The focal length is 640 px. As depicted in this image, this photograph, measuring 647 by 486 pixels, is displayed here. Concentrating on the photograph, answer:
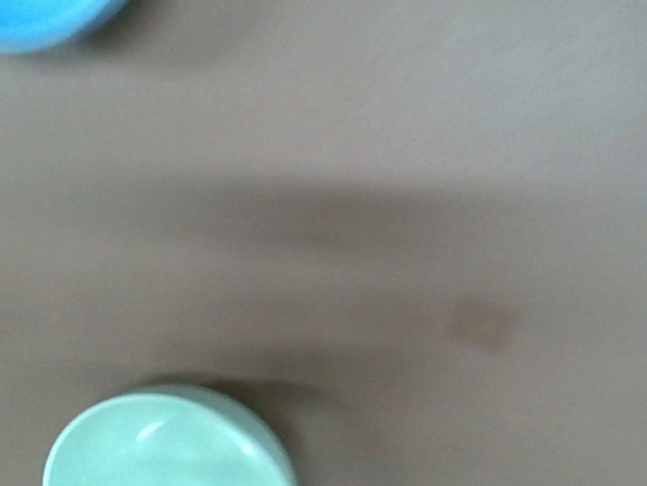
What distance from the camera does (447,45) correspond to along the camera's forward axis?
0.966 ft

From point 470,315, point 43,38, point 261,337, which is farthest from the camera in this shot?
point 261,337

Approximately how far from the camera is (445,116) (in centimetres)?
30.0

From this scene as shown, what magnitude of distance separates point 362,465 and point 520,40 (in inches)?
8.92

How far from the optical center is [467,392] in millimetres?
324

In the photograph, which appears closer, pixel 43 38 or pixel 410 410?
pixel 43 38

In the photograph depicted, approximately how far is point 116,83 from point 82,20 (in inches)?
1.75

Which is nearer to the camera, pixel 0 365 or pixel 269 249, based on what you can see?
pixel 269 249

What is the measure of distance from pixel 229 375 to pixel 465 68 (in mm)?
195

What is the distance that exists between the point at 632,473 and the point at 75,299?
0.31 meters

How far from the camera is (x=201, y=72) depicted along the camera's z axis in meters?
0.32

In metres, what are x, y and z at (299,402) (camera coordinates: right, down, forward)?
(-0.013, 0.086, 0.340)

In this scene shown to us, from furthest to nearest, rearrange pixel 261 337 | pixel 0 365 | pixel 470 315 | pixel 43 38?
1. pixel 0 365
2. pixel 261 337
3. pixel 470 315
4. pixel 43 38

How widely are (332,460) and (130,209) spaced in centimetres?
17.2

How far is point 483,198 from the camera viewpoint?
304mm

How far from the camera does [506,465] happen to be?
1.076ft

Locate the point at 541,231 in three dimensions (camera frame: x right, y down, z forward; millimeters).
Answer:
(103, -5, 303)

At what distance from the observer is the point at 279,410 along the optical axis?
1.125 feet

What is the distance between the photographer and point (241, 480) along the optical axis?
33.8cm

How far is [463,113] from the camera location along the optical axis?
0.30m

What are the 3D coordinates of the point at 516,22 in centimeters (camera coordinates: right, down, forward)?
(8.5, -9.7, 28.8)

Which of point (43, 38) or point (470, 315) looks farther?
point (470, 315)

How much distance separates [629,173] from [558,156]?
0.107ft
